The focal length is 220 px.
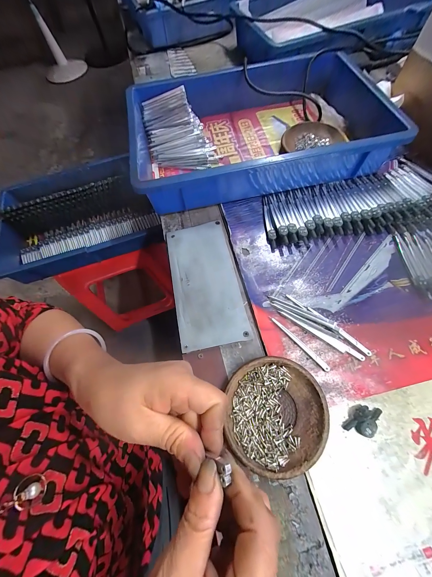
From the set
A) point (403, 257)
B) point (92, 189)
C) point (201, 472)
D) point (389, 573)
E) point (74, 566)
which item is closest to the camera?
point (201, 472)

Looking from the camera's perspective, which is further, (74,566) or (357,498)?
(357,498)

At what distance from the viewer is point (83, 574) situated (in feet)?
0.555

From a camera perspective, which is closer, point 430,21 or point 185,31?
point 430,21

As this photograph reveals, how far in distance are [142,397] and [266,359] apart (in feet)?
0.516

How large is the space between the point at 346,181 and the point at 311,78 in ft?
0.875

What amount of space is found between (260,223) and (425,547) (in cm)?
40.7

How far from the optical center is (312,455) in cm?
22.7

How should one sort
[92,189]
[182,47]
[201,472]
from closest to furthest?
[201,472], [92,189], [182,47]

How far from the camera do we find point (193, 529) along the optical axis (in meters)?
0.128

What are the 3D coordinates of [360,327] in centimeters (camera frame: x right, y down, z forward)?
(19.3, 5.1, 29.5)

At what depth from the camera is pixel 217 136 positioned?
1.521ft

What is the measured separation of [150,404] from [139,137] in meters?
0.479

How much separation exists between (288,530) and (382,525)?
0.295 feet

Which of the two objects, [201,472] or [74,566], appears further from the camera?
[74,566]

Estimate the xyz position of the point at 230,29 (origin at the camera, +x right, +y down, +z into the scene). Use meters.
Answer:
(0.039, -0.720, 0.618)

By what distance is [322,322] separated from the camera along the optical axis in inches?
11.30

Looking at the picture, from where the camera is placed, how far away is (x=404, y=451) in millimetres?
237

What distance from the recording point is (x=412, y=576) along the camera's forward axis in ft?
0.655

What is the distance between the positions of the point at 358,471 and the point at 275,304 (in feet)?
0.646

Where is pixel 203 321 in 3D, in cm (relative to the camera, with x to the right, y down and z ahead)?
(-1.8, 4.5, 30.3)

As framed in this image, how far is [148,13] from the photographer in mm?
556

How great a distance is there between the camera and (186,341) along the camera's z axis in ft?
0.968
